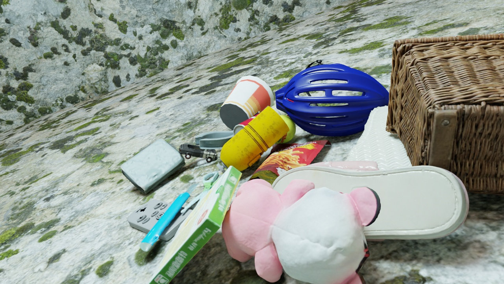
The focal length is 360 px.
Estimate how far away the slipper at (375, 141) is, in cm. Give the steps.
Opposite edges: (346, 159), (409, 159)
True size parallel to the image plane ≈ 10.7 cm
Size in pixels = 409 - 346 = 63 px
Distance = focal length × true size / size in pixels = 360 × 10.7 / 63 = 61.1 cm
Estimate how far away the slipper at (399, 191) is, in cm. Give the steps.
Opposite edges: (273, 189), (467, 191)
True size parallel to the image plane ≈ 26.2 cm
Size in pixels = √((467 - 273)² + (191 - 189)²) = 194 px
Distance = focal length × true size / size in pixels = 360 × 26.2 / 194 = 48.6 cm
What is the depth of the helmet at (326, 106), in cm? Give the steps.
Opposite edges: (275, 98), (388, 98)
True size parallel to the image plane ≈ 25.4 cm
Size in pixels = 388 - 275 = 113 px
Distance = focal length × true size / size in pixels = 360 × 25.4 / 113 = 80.9 cm
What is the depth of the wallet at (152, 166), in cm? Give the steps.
Opposite edges: (130, 181), (175, 148)
True size parallel to the image plane ≈ 13.5 cm
Size in pixels = √((175 - 130)² + (181 - 148)²) = 56 px
Distance = focal length × true size / size in pixels = 360 × 13.5 / 56 = 86.8 cm
